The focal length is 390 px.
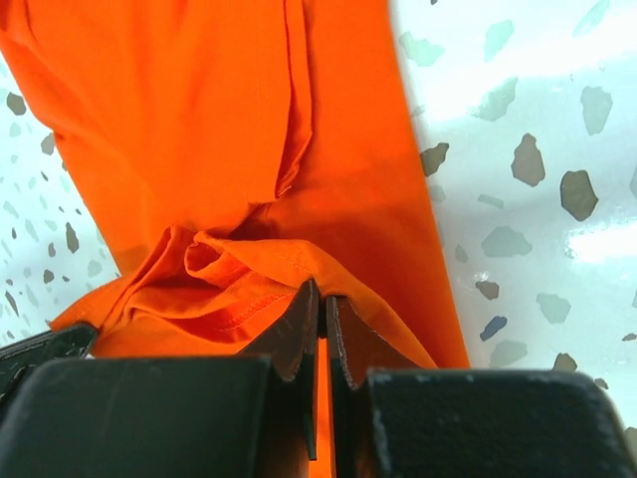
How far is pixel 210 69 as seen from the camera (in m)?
0.19

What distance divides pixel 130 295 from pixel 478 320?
0.18m

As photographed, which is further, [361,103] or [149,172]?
[149,172]

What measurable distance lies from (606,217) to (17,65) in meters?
0.33

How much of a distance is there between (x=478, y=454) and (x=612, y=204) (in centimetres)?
16.2

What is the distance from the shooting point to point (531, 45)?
14.7cm

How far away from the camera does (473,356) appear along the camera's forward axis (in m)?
0.19

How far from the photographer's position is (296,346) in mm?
86

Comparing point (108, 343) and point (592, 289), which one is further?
point (108, 343)

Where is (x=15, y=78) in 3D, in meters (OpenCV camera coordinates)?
(-0.198, -0.106, 0.246)

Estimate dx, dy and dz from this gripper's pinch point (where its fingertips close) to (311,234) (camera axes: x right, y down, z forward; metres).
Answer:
(-0.006, -0.023, 0.047)

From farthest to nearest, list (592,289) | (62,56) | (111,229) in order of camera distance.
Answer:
(111,229)
(62,56)
(592,289)

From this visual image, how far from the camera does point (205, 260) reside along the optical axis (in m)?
0.20

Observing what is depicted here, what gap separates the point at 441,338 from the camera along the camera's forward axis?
18.9cm

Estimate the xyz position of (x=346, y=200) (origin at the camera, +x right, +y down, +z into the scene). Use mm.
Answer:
(10, -21, 186)

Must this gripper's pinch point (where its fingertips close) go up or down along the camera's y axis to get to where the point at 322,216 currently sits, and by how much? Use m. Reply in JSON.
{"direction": "up", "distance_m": 0.032}

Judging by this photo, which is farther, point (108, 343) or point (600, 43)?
point (108, 343)

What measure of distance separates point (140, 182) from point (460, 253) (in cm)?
18.1

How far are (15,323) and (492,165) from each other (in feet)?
1.45

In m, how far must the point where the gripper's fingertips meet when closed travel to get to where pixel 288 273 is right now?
0.02

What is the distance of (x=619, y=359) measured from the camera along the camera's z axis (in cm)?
16.7

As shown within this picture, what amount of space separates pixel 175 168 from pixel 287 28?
95 mm

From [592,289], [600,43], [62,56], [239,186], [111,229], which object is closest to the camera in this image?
[600,43]

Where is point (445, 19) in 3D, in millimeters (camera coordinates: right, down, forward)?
(48, -91, 156)

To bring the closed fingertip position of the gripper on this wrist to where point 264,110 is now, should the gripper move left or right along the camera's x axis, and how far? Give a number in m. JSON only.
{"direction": "left", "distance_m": 0.028}

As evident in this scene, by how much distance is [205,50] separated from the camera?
188 mm

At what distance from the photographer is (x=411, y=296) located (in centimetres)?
18.8
